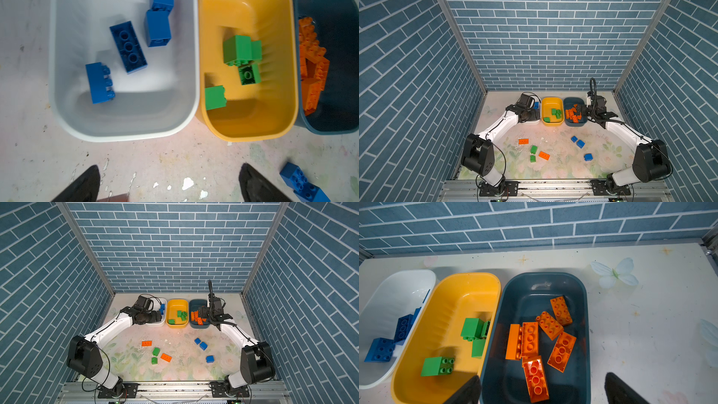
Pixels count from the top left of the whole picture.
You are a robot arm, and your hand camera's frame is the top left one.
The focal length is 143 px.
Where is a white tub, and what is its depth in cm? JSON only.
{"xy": [193, 59], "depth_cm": 18.4}
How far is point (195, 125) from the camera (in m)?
0.245
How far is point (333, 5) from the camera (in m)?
0.269
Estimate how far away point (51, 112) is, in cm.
19.6
